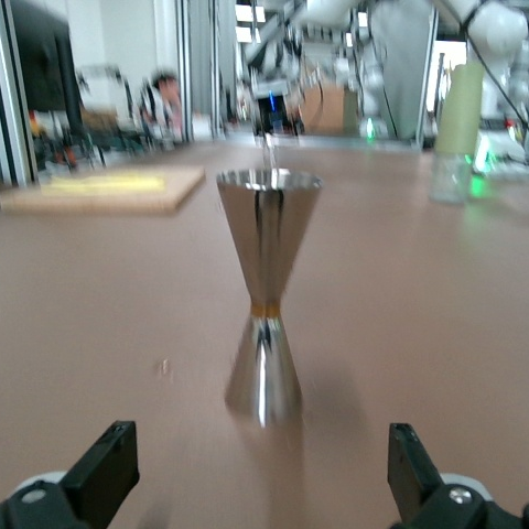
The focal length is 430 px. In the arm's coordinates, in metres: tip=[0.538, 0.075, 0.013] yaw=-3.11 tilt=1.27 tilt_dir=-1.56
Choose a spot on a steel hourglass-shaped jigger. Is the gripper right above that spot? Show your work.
Steel hourglass-shaped jigger: at (267, 300)
Spot straight below the gripper: (264, 478)
Offset right in the image ≈ 0.000 m
Offset up in the image ≈ 0.051 m
Image right, in the arm's axes = (cos(yaw), sin(yaw)) = (cos(-3.11), sin(-3.11)) = (-1.000, -0.032)
Image up, in the arm's axes = (-sin(yaw), cos(yaw)) = (0.032, -1.000)
Move = offset right × image right + offset up × image up = 0.000 × (-1.000, -0.032) + 0.051 × (0.032, -1.000) = (0.002, -0.051) m
Goal = tip + move = (0.538, 0.075) + (0.002, -0.051) = (0.540, 0.024) m
Distance to move = √(0.002² + (-0.051)²) = 0.051 m
Lined up (within 0.02 m)? 0.051 ≥ 0.02, so no
